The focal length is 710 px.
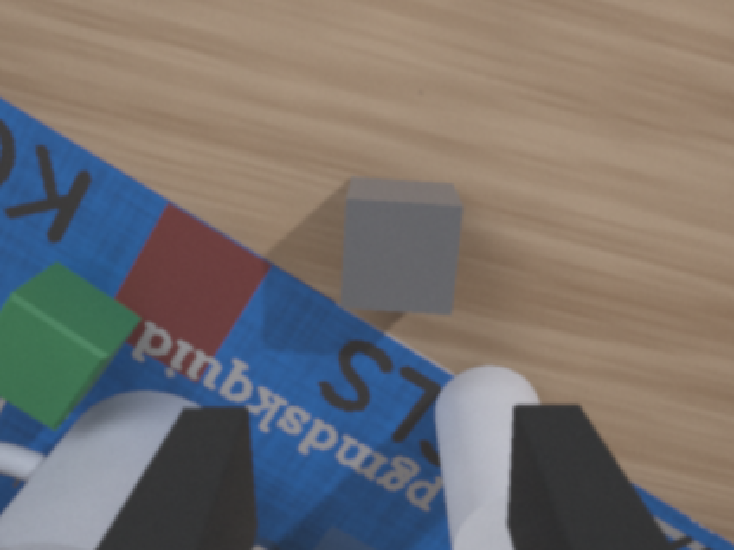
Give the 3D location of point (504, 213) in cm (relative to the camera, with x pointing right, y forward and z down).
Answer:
(4.5, 23.4, -2.0)

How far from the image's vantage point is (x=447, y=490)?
0.207 metres

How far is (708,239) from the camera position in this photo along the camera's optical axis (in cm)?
23.5

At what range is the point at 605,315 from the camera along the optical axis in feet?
0.801

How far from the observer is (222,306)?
244 millimetres

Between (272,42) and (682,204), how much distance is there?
14.0cm

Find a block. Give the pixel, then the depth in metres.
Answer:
(400, 246), 0.204 metres

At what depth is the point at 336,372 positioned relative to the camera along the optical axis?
0.823ft

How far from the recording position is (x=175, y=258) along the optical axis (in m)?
0.239

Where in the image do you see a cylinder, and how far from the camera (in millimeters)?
[480, 474], 193 millimeters

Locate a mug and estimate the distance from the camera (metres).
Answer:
(40, 512), 0.191 metres

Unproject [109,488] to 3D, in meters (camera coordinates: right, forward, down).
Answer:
(-0.073, 0.201, 0.060)

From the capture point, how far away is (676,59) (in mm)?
217

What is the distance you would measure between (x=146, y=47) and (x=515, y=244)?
132 mm

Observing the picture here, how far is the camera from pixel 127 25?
21.8 centimetres

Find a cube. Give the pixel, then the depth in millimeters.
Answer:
(51, 345), 213 millimeters

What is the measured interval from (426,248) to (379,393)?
0.071m
